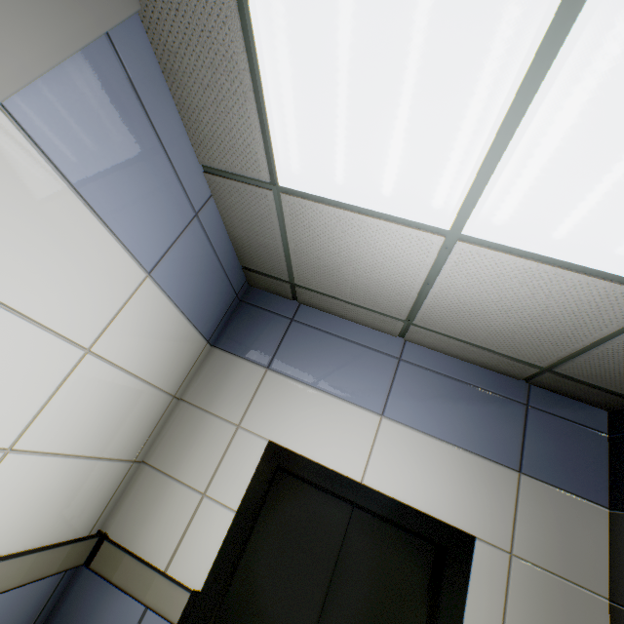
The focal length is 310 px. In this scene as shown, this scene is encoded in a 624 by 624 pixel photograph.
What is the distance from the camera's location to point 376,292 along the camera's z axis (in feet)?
7.43

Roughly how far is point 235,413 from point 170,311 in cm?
96

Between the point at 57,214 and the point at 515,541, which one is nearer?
the point at 57,214

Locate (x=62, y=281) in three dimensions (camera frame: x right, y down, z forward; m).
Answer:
(-1.07, -0.13, 1.34)

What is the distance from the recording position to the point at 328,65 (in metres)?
1.15

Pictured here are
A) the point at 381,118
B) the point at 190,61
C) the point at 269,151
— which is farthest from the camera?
the point at 269,151

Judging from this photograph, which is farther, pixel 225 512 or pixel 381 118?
pixel 225 512

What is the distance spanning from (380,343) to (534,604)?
185cm

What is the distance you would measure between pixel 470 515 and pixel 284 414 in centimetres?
144

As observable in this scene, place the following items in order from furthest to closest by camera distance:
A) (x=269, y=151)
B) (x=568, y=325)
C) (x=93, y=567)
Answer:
(x=93, y=567), (x=568, y=325), (x=269, y=151)

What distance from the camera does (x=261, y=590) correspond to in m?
2.04

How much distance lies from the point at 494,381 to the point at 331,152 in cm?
216

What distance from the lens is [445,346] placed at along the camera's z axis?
8.26 feet

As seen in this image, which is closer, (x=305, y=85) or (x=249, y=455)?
(x=305, y=85)

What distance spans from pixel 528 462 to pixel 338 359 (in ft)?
5.05

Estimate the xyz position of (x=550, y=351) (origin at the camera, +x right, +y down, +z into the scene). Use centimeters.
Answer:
(155, 26, 203)

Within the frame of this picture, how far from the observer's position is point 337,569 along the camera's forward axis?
2.08 meters

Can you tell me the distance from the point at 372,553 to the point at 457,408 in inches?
46.5

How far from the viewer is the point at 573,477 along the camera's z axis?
85.4 inches

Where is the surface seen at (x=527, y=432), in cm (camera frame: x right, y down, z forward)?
(160, 89, 232)

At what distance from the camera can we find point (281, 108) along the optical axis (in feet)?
4.47

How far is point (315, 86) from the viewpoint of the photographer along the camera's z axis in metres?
1.23

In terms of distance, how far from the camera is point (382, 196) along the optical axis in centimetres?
154
